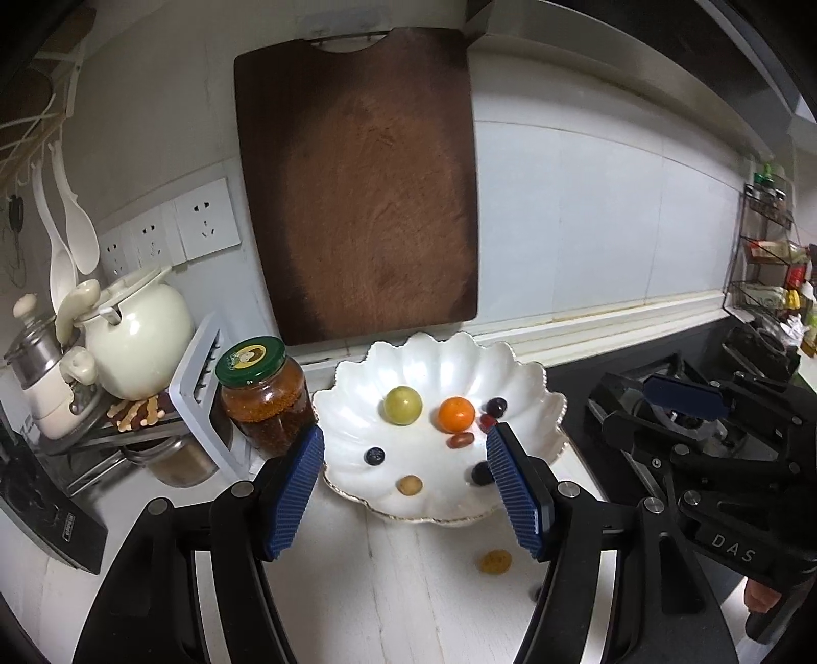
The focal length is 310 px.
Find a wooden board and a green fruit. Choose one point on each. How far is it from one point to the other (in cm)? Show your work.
Wooden board: pixel (358, 162), depth ≈ 29.8 cm
Green fruit: pixel (401, 404), depth ≈ 37.3 cm
Offset in the image plane ≈ 27.4 cm
Depth offset = 37.3 − 29.8 = 7.5 cm
Total distance = √(offset in the image plane² + depth offset²) = √(27.4² + 7.5²) = 28.4 cm
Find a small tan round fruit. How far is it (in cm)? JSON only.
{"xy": [409, 485], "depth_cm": 29.8}
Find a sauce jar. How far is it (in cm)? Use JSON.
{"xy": [265, 395], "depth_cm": 29.6}
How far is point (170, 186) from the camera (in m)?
0.28
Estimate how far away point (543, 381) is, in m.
0.35
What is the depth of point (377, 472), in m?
0.33
